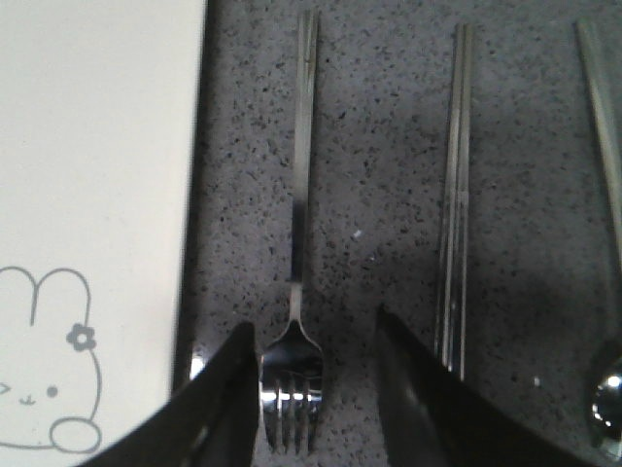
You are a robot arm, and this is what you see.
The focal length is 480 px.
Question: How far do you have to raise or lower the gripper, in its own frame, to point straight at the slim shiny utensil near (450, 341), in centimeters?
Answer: down: 4.3 cm

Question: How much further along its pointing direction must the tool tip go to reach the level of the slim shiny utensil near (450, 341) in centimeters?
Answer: approximately 6.9 cm

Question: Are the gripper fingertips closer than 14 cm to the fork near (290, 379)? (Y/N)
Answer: Y

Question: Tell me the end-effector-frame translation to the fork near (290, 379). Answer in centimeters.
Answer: left: 1.0 cm / down: 4.8 cm / forward: 5.0 cm

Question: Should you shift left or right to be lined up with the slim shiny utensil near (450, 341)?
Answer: right

